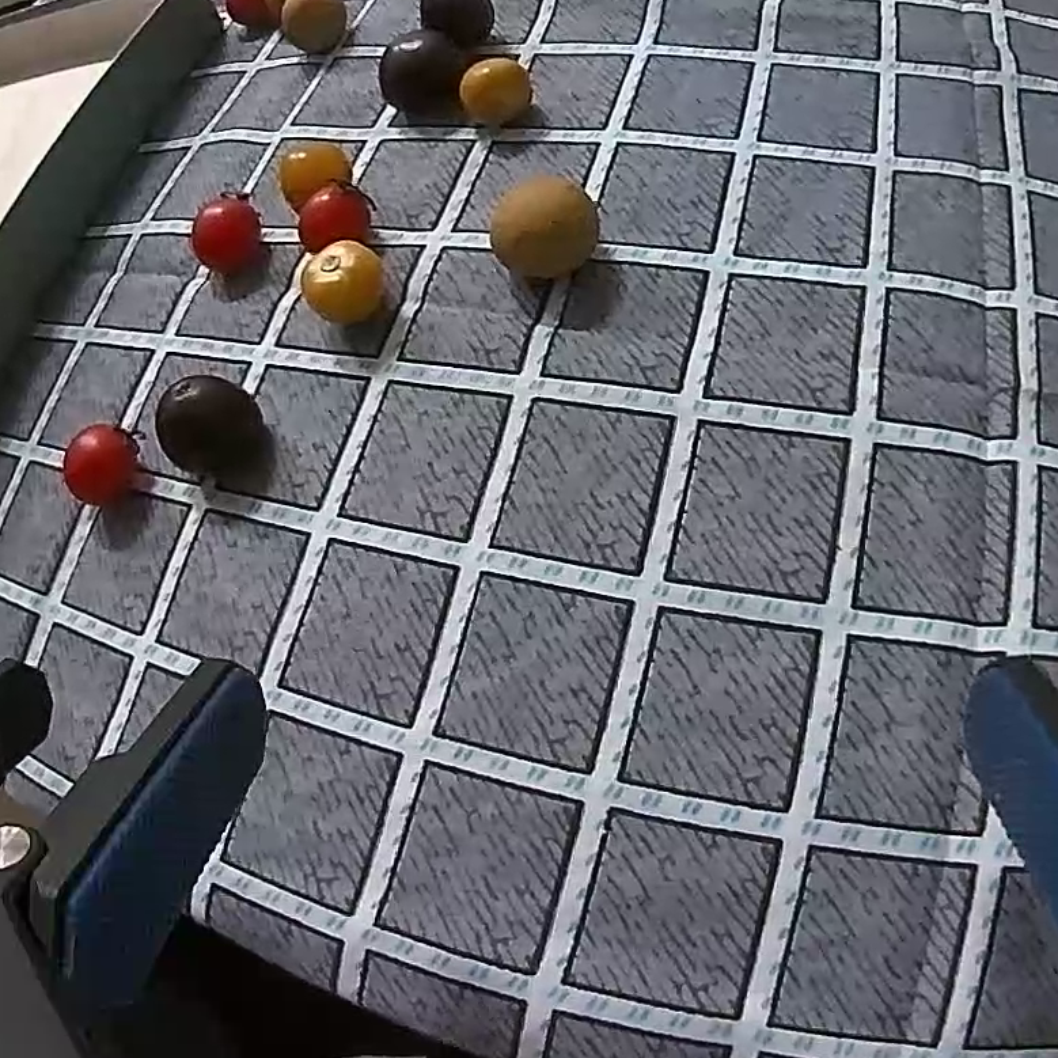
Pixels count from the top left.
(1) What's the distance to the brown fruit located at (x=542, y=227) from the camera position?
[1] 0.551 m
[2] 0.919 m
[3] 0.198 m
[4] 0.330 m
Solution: 3
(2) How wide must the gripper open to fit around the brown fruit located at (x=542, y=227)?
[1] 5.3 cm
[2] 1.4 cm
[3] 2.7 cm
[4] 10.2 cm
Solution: 3
